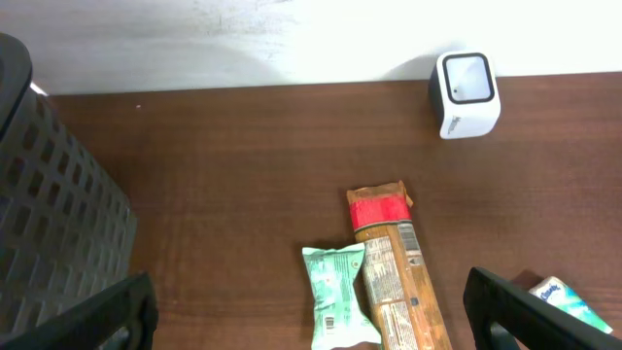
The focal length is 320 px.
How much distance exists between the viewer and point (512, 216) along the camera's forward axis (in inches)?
18.57

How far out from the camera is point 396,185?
481 millimetres

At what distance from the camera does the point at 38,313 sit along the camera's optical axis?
28.7 cm

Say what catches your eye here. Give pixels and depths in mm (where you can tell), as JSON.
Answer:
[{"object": "scanner", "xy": [466, 92], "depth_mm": 501}, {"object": "black mesh basket", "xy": [49, 224]}, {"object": "green packet", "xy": [335, 296], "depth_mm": 398}]

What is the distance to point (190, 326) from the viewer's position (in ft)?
1.382

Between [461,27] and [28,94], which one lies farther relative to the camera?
[461,27]

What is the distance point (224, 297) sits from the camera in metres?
0.438

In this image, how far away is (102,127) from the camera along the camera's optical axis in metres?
0.599

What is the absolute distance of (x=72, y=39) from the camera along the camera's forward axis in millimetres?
542

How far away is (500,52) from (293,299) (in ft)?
1.788

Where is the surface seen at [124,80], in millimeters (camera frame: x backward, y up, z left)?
(-622, 191, 374)

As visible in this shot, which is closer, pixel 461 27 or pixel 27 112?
pixel 27 112

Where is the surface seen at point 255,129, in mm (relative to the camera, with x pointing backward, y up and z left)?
(-577, 84, 105)

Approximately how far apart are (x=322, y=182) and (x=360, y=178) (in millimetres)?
62

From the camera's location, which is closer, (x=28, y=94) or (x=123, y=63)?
(x=28, y=94)

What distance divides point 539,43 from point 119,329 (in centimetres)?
69.1

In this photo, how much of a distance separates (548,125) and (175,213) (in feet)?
2.139

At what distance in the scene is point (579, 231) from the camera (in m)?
0.455
